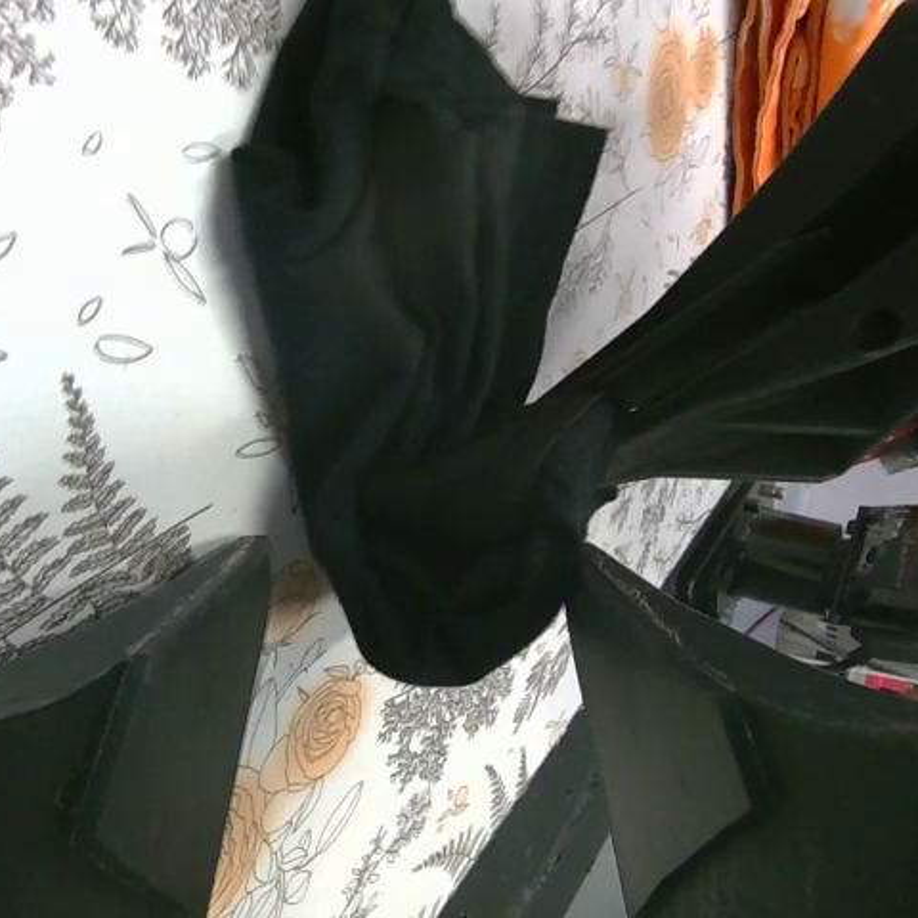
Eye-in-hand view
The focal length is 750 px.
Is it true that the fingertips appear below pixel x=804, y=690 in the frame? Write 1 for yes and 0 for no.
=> 0.
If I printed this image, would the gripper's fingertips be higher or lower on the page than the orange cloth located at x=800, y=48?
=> Lower.
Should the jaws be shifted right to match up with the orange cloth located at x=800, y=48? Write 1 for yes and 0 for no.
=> 1
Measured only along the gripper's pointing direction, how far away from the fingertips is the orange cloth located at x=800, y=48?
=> 26.7 centimetres.
